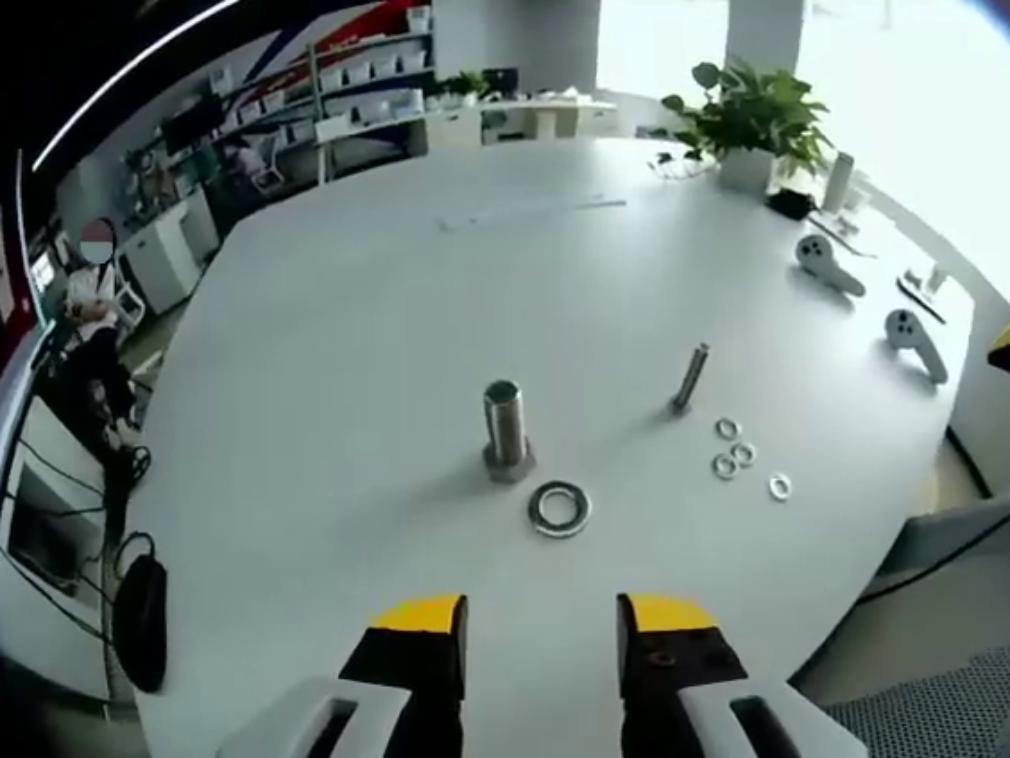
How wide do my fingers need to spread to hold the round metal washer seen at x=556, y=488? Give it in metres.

0.036

